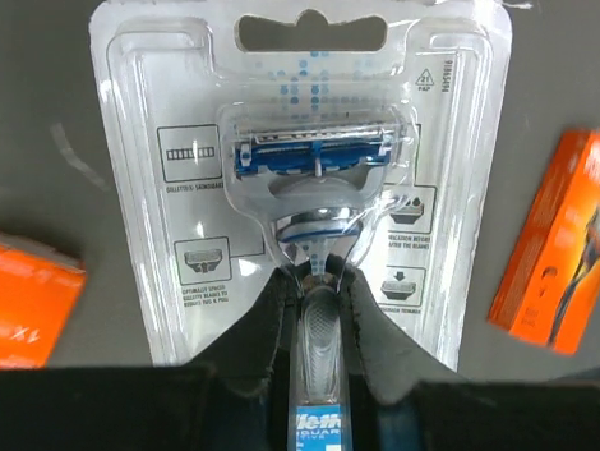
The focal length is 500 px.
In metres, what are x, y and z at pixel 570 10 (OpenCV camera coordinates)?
(0.214, -0.170, 0.381)

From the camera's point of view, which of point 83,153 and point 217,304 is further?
point 83,153

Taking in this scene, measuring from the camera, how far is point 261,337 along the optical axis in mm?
92

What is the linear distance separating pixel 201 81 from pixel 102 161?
150 mm

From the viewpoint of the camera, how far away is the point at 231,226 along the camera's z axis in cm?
14.2

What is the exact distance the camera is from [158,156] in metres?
0.129

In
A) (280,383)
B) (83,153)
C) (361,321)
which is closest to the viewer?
(280,383)

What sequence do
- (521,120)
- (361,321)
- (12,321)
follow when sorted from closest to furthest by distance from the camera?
(361,321) → (12,321) → (521,120)

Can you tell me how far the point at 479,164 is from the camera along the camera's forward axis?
0.136m

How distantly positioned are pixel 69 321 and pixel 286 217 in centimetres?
17.7

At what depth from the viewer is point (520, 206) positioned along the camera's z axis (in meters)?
0.401

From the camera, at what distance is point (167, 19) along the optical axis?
0.374ft

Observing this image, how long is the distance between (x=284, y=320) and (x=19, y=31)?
20.1cm

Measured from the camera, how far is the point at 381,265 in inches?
5.96

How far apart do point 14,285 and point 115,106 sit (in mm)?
138

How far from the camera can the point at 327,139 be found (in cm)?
12.5

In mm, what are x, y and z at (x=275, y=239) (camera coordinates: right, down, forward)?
(-7, 4, 138)

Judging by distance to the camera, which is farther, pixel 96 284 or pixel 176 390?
pixel 96 284

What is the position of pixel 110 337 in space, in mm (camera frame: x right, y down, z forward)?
(-102, 60, 271)

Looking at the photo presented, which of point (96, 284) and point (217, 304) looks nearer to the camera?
point (217, 304)

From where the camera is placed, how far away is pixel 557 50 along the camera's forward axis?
15.09 inches

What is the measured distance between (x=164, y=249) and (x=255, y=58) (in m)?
0.061

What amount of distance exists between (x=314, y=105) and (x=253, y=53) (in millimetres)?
19
